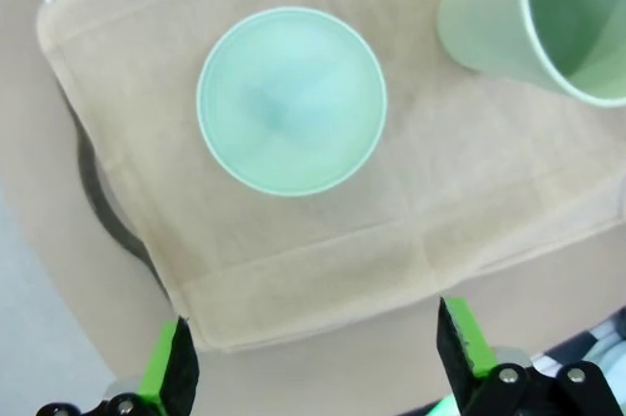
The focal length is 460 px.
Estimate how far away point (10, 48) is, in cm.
29.9
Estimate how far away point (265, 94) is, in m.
0.29
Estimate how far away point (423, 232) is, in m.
0.32
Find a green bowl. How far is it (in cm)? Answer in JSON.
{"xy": [292, 102], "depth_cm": 28.8}
